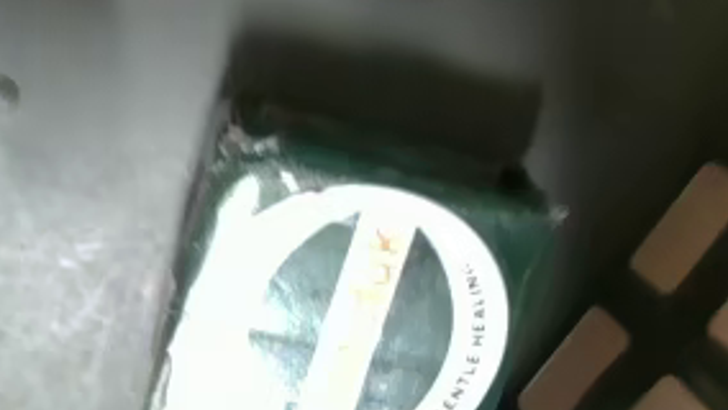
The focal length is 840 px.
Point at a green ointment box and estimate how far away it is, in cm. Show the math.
Pixel: (367, 242)
Opposite edges: (177, 272), (506, 352)
Span in the image = sqrt((506 - 177)^2 + (352 - 272)^2) = 339 px
Real span: about 6.2 cm
Depth = focal length * real span / span in the image = 840 * 6.2 / 339 = 15.4 cm
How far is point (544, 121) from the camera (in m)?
0.172
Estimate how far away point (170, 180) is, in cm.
16.0
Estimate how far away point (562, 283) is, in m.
0.176
